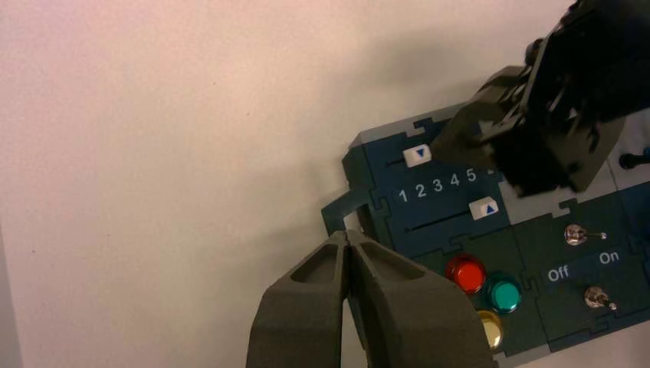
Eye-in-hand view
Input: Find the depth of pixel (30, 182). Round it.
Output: 34 centimetres.
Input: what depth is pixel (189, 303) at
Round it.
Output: 34 centimetres.
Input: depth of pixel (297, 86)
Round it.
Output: 36 centimetres.
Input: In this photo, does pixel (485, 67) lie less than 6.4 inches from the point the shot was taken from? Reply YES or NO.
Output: NO.
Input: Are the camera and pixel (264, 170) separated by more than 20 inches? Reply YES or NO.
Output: NO.
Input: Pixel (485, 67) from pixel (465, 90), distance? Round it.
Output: 4 centimetres.
